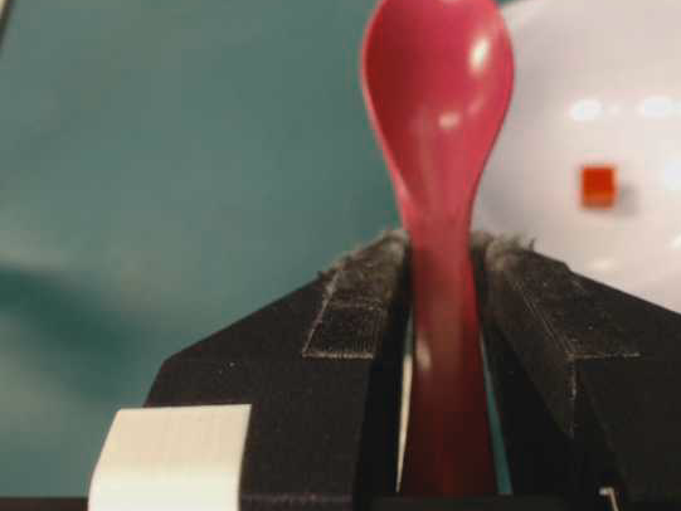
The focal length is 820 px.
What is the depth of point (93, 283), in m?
0.386
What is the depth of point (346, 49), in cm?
42.8
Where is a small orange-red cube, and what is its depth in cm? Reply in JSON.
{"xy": [597, 178], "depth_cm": 34.1}
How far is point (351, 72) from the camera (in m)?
0.421
